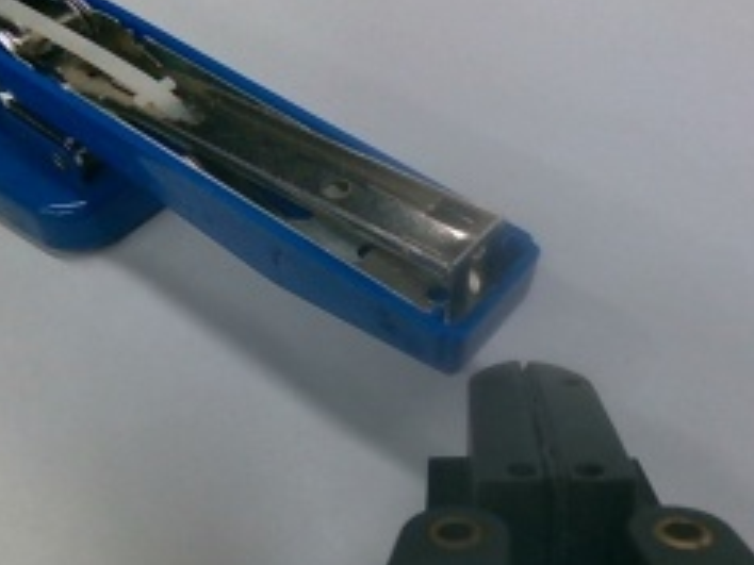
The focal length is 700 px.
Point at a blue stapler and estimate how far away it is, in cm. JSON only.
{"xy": [71, 116], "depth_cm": 12.3}
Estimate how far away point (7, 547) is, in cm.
11.1
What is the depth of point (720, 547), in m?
0.067
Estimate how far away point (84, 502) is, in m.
0.116
